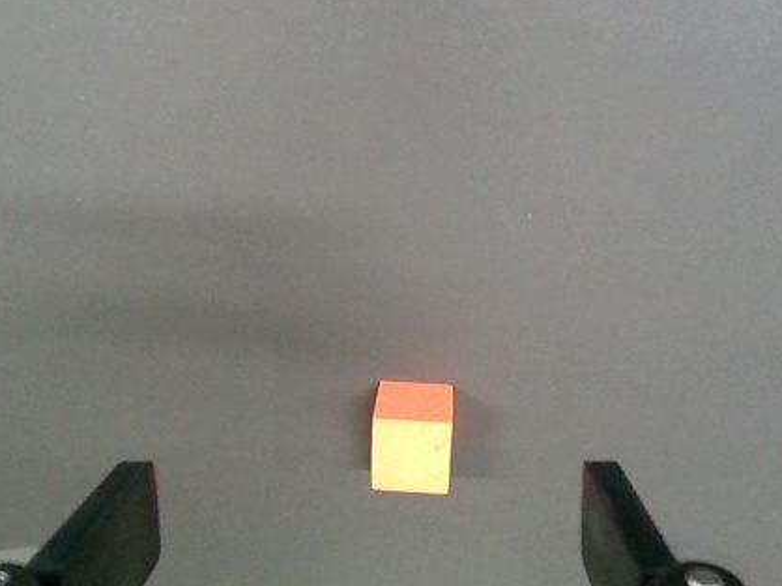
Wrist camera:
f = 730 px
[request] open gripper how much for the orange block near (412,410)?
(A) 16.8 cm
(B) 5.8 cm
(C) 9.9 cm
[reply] (B) 5.8 cm
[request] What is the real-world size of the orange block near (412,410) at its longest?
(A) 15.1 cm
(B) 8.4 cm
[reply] (B) 8.4 cm
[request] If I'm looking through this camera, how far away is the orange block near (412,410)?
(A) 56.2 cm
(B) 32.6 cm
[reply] (A) 56.2 cm
